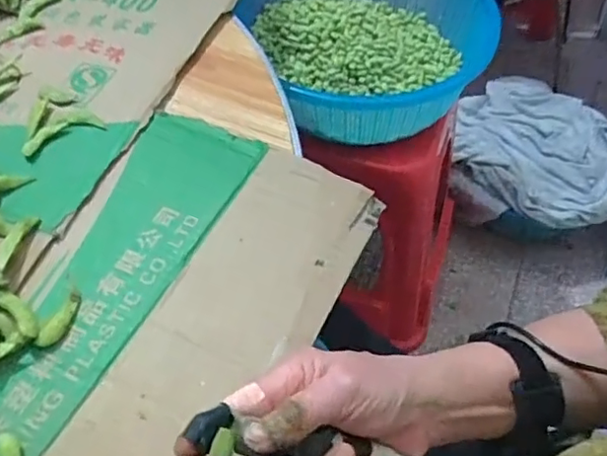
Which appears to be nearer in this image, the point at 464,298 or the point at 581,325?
the point at 581,325

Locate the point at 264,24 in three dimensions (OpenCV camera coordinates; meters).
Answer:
(-0.064, -0.334, 0.946)

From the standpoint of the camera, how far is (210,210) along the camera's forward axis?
47.8 centimetres

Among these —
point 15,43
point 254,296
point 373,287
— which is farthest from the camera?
point 373,287

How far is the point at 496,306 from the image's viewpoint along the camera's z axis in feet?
4.260

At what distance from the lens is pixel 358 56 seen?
2.898 feet

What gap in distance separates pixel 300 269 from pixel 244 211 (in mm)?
68

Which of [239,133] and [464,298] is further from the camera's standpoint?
[464,298]

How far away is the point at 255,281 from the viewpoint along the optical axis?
447 mm

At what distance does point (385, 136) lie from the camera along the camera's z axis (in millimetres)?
860

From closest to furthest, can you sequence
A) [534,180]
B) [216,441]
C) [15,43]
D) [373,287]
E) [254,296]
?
[216,441], [254,296], [15,43], [373,287], [534,180]

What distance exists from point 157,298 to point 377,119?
474 millimetres

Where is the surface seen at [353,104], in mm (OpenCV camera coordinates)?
(66, -165, 771)

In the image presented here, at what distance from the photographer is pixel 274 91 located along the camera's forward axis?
57.9cm

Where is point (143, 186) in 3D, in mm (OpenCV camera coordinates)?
(-134, -35, 492)

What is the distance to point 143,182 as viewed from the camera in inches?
19.50

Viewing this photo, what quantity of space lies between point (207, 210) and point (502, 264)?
0.995 metres

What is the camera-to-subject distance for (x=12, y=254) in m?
0.457

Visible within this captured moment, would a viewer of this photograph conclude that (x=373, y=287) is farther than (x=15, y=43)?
Yes

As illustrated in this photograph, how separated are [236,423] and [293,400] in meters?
0.033

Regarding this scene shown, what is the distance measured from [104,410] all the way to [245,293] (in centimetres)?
12.2

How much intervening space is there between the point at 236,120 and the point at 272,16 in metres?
0.474

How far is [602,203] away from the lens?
1191 mm
